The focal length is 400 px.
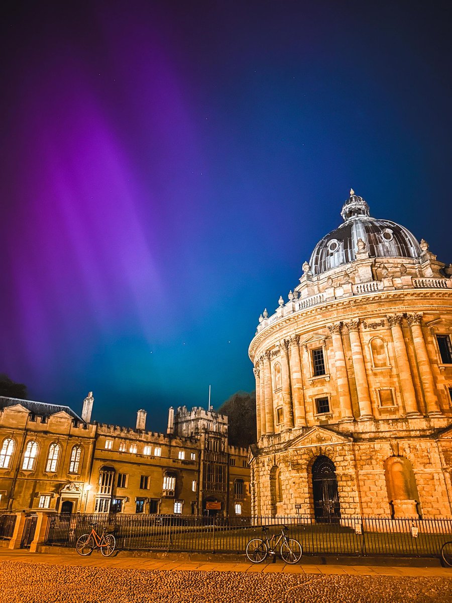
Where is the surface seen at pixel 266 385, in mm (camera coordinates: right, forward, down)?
(3936, 38156, 8088)

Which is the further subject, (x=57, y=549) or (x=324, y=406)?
(x=324, y=406)

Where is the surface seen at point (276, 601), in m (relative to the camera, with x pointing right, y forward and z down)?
(1.08, 8.48, 6.40)

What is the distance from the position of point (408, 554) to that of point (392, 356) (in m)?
18.4

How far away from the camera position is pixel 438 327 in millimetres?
30922

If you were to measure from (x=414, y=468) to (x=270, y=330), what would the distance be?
16.4 metres

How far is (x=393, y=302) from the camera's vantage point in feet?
103

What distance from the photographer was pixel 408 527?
24547mm

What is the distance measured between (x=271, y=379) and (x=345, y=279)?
11.9 meters

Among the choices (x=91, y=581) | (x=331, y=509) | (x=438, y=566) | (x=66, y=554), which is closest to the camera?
(x=91, y=581)

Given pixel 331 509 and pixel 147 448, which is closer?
pixel 331 509

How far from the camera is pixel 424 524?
24188 millimetres

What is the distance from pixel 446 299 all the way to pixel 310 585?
27.2m

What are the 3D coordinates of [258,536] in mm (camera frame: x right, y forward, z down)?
(1471, 17750, 10524)

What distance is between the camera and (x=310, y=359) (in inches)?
1336

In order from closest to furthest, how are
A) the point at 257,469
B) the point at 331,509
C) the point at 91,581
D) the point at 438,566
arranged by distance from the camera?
the point at 91,581, the point at 438,566, the point at 331,509, the point at 257,469

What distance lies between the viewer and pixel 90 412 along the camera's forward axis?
153ft

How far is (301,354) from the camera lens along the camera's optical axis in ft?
113

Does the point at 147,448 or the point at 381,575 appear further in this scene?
the point at 147,448

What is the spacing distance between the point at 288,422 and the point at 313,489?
5359 mm

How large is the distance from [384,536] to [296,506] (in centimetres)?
823

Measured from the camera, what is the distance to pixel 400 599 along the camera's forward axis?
876 cm

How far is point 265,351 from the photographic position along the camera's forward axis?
39.2 meters
